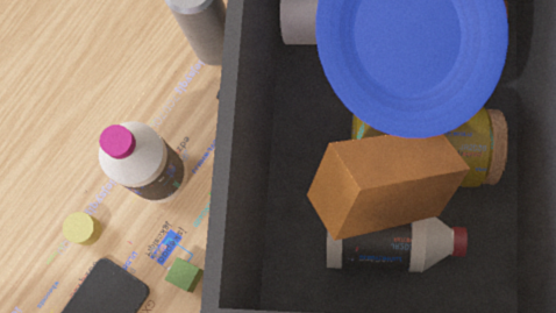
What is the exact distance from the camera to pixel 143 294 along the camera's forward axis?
2.316 feet

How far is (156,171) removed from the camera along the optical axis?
0.65 m

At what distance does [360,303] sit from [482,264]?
138 mm

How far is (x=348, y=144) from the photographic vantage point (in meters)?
0.55

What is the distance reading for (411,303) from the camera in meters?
0.68

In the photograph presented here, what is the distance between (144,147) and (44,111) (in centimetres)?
95.6

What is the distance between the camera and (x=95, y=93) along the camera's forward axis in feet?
4.93

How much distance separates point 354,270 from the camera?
2.271ft

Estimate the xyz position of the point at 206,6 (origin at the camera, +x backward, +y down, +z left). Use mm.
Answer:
(-649, -143, 68)

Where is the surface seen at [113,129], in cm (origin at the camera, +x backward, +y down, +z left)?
(-61.6, -2.4, 15.0)

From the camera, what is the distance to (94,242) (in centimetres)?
73.4

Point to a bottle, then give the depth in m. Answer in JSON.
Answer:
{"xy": [142, 162], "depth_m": 0.635}

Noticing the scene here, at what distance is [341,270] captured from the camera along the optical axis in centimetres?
69.4
